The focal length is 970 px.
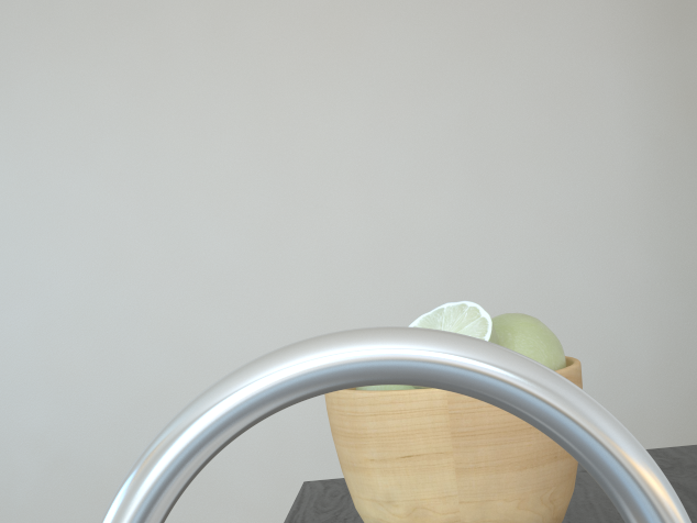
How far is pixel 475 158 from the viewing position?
333cm

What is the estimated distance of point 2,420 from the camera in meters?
3.43

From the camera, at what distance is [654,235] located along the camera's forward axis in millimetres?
3295

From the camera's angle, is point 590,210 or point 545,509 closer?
point 545,509

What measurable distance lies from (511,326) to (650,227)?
8.85ft

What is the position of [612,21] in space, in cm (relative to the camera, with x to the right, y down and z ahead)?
(92, -84, 330)

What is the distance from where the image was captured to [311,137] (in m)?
3.37

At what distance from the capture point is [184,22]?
340 cm

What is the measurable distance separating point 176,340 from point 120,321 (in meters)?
0.20

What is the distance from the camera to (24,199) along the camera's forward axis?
11.3 ft

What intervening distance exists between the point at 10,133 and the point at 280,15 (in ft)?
3.41

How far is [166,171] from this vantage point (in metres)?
3.40

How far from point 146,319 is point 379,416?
9.14ft

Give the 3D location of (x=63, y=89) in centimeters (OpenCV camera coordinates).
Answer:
(-101, -61, 343)

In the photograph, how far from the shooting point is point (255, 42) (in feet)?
11.1

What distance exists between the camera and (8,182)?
344 centimetres

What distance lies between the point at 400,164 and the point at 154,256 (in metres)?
0.91

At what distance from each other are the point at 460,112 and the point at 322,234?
2.09 feet

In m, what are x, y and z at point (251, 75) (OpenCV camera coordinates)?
(-0.34, -0.65, 3.39)

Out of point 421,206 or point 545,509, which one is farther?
point 421,206
